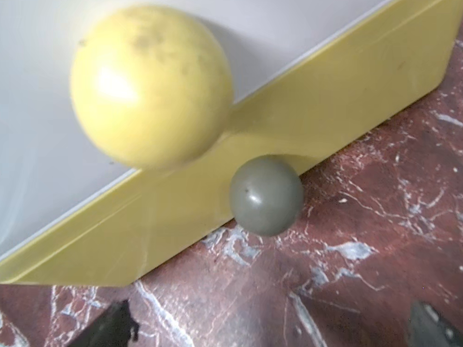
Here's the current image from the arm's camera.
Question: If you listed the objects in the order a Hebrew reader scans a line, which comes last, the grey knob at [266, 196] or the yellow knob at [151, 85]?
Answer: the yellow knob

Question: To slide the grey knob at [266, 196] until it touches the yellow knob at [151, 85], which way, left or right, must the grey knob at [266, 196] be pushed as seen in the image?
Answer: left

